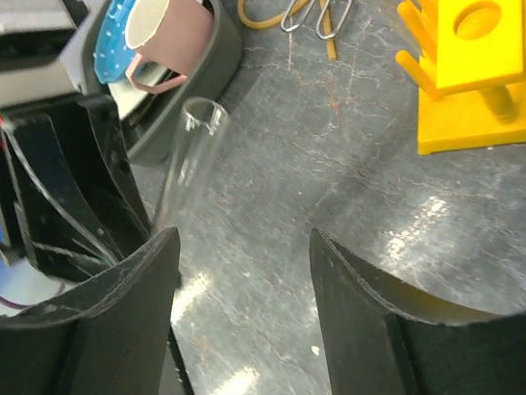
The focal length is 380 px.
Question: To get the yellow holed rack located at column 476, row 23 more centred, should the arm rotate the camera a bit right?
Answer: yes

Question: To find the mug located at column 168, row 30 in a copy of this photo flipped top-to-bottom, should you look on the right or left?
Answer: left

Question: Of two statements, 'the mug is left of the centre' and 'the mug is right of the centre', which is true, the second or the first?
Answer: the first

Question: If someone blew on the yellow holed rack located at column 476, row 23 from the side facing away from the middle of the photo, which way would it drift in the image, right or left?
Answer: left

